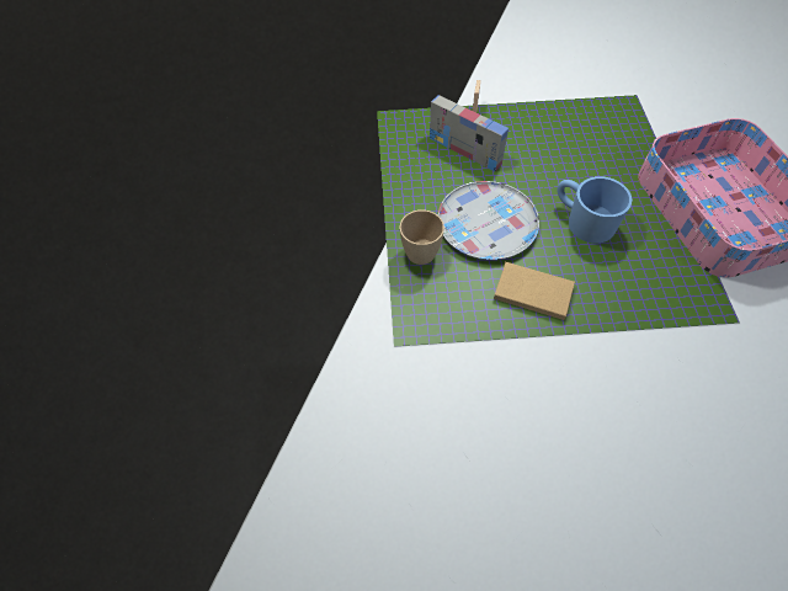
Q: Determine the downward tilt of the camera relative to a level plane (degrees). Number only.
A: 58
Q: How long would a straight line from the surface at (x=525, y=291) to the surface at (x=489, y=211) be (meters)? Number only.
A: 0.146
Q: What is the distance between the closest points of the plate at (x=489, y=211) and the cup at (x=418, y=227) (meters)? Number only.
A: 0.014
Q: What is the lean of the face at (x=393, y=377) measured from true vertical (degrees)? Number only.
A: 90
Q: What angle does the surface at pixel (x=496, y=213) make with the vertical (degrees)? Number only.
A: 90
